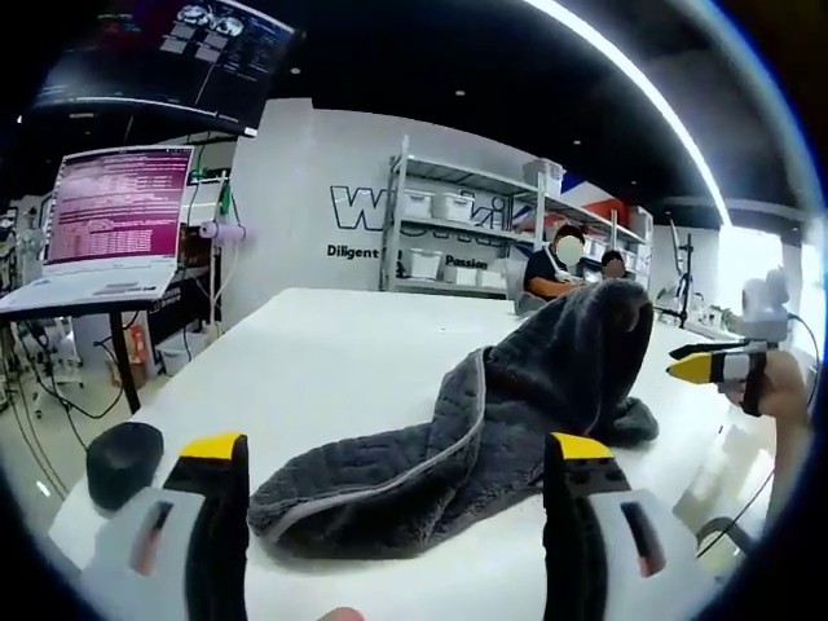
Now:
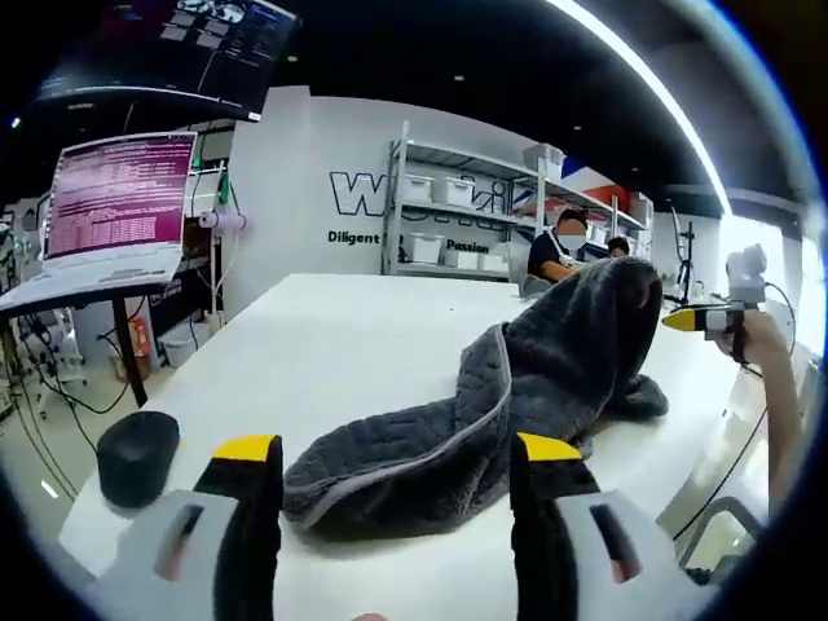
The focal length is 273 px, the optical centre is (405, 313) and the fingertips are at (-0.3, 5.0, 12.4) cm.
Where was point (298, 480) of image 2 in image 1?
[266, 498]
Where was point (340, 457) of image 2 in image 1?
[311, 478]
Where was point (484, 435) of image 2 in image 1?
[450, 465]
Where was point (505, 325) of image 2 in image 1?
[487, 350]
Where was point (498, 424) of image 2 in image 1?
[466, 455]
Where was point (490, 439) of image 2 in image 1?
[458, 469]
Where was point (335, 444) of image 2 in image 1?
[307, 465]
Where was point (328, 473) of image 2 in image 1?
[297, 493]
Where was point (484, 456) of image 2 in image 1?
[450, 486]
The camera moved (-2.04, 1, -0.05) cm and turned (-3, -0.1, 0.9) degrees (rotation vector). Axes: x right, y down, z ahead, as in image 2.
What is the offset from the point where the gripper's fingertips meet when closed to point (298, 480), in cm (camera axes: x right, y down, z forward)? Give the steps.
In image 1: (266, 498)
Lens distortion: too large to triangulate
Estimated depth ~ 13.3 cm
Right of the camera ~ -6.5 cm
Down from the camera ~ 10.1 cm
From the fingertips = (right, down, depth) - fingertips = (-6.5, 10.1, 13.3) - (-0.3, 5.0, 12.4) = (-6.2, 5.1, 0.9) cm
Between the fingers? no
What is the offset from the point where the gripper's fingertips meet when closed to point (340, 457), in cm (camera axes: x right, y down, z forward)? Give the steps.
In image 1: (311, 478)
Lens distortion: too large to triangulate
Estimated depth ~ 16.2 cm
Right of the camera ~ -4.3 cm
Down from the camera ~ 9.7 cm
From the fingertips = (right, down, depth) - fingertips = (-4.3, 9.7, 16.2) - (-0.3, 5.0, 12.4) = (-4.0, 4.7, 3.8) cm
Between the fingers? no
